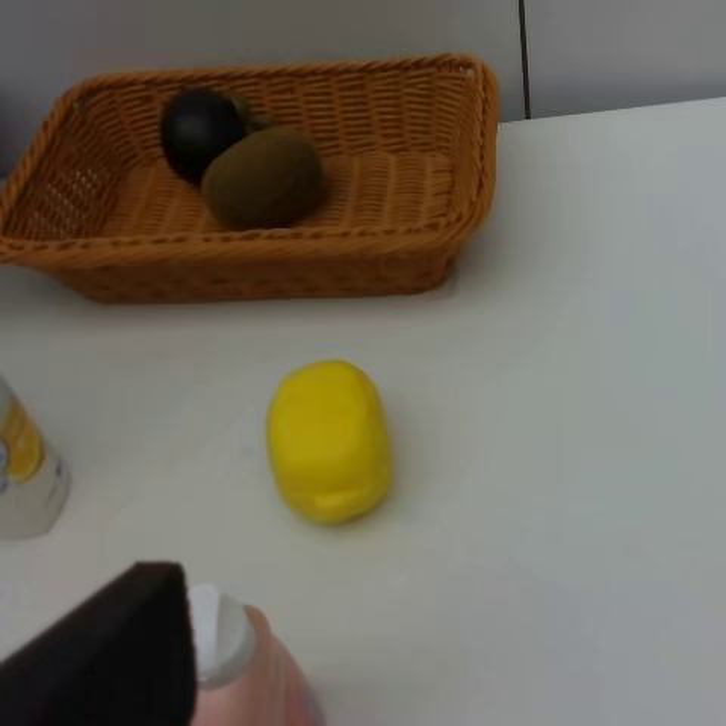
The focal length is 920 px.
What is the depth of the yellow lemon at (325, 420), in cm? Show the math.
Actual span ≈ 7.6 cm
Endpoints: (319, 362), (337, 523)
Span in the image = √((337 − 319)² + (523 − 362)²) = 162 px
Depth = focal length × actual span / span in the image = 920 × 7.6 / 162 = 43.2 cm
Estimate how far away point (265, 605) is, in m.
0.421
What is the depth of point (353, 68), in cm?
60.9
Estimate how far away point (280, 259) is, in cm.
49.7
